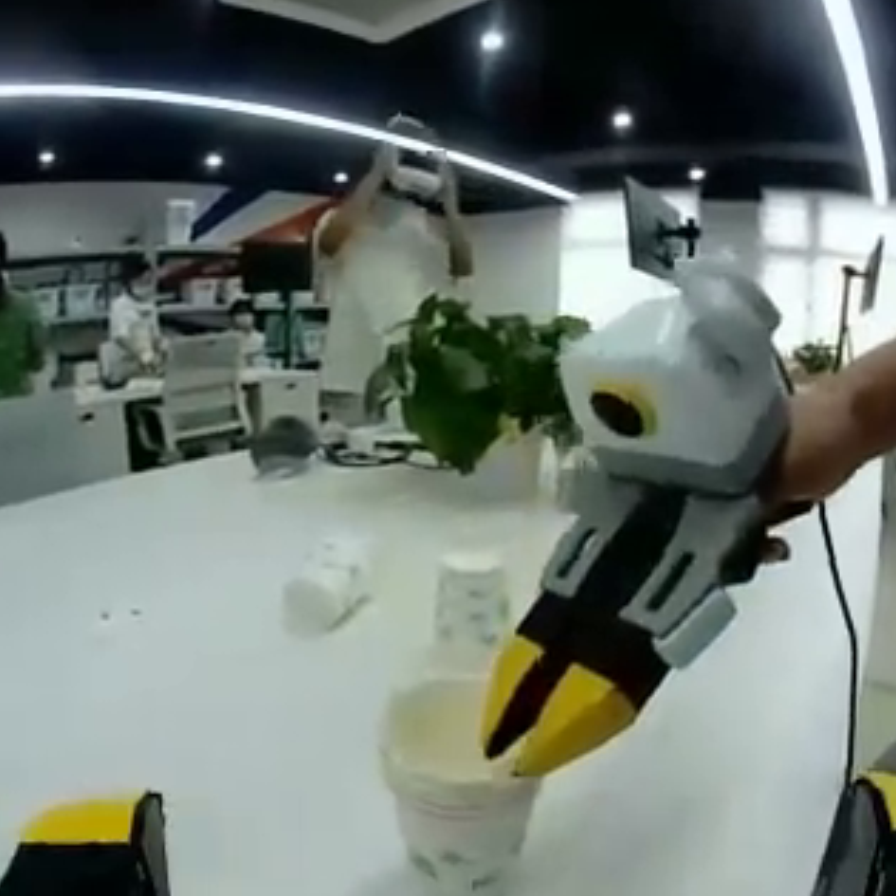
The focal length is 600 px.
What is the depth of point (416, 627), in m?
0.533
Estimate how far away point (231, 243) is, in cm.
515.4
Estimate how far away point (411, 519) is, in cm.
82.3
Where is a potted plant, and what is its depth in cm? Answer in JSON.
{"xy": [487, 388], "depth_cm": 80.4}
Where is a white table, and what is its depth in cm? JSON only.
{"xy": [9, 686], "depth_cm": 36.2}
